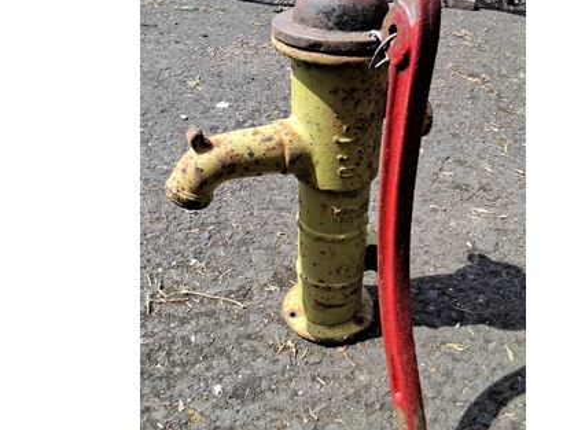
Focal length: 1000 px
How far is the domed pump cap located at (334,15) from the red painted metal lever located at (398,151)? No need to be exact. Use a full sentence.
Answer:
Going straight from the domed pump cap located at (334,15) to the red painted metal lever located at (398,151) covers 20 cm.
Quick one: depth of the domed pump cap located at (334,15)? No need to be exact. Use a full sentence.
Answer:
The range from the camera to the domed pump cap located at (334,15) is 123 cm.
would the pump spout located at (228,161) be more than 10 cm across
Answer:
no
